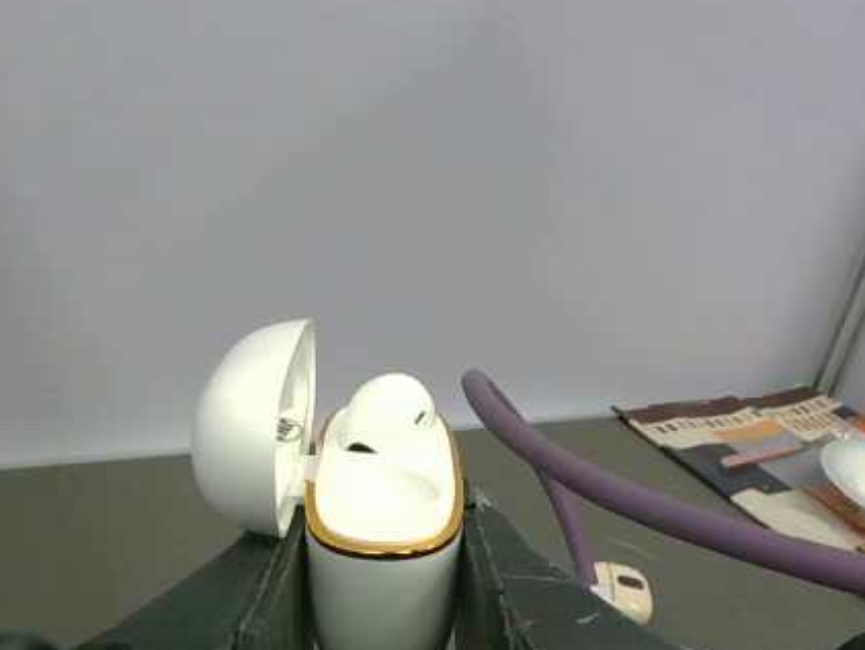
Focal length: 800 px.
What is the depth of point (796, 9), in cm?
75.2
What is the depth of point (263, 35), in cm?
58.1
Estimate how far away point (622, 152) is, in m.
0.75
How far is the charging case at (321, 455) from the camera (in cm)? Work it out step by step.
Actual size ~ 5.3 cm
Edge pixels: (237, 343), (450, 627)
Apparent size = sqrt((450 - 237)**2 + (627 - 343)**2) = 355 px
Depth = focal length * actual size / apparent size = 800 * 5.3 / 355 = 11.9 cm
